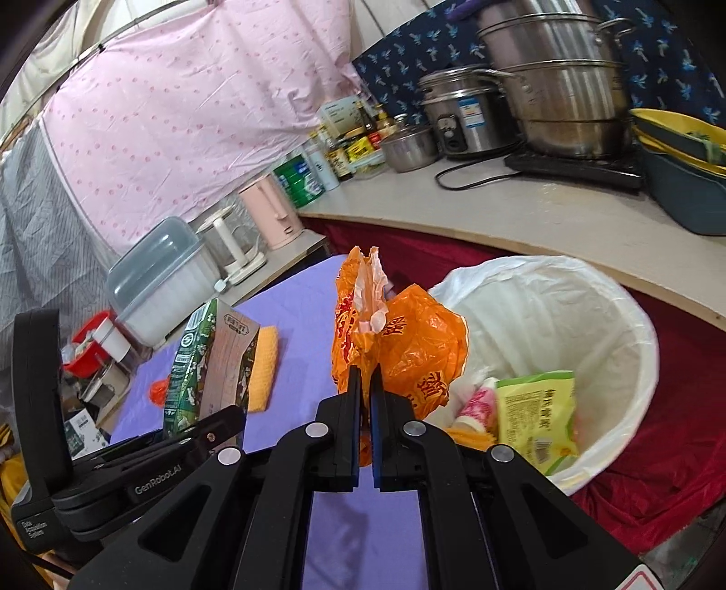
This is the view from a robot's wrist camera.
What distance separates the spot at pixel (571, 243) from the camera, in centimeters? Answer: 26.5 cm
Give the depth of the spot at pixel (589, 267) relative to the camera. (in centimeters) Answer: 22.7 cm
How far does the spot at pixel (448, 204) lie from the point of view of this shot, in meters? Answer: 0.475 m
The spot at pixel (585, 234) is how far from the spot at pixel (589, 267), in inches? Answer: 2.8 in
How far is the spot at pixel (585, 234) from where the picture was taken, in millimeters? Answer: 263 mm
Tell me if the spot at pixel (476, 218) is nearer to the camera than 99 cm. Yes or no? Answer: yes
